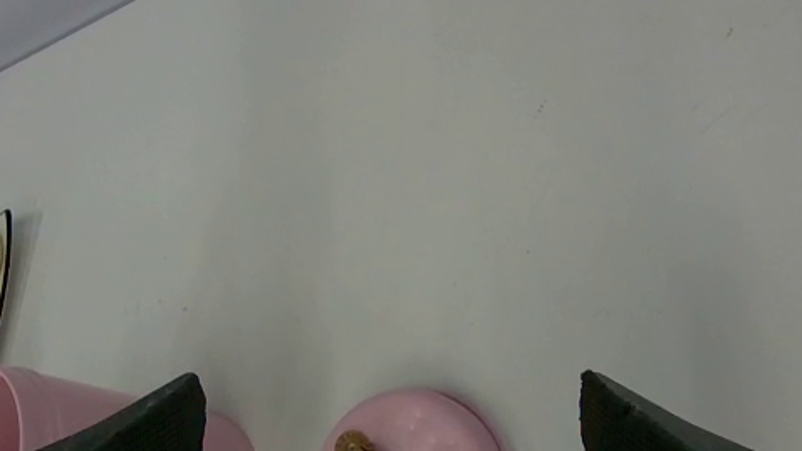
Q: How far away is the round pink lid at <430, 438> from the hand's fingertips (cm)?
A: Approx. 18.2 centimetres
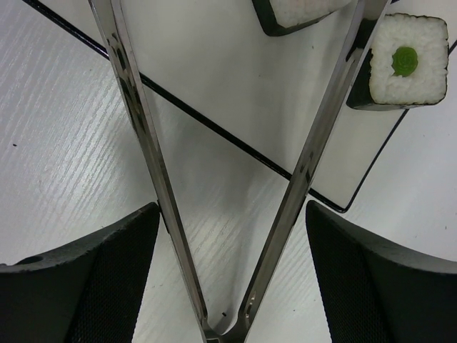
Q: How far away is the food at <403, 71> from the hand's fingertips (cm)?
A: Approx. 11.0 centimetres
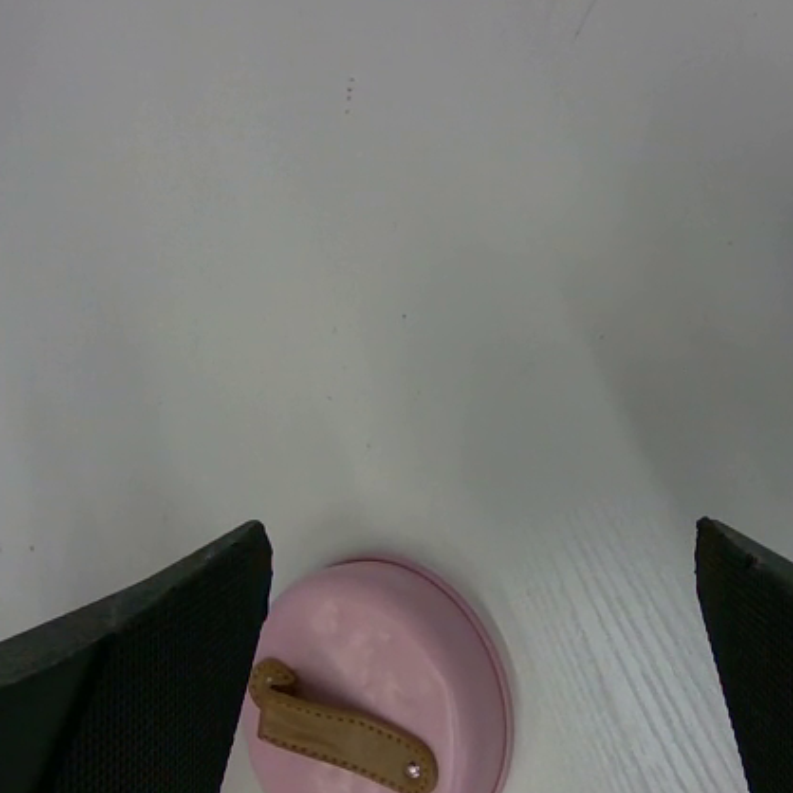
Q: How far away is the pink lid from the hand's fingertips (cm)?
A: Approx. 11.3 centimetres
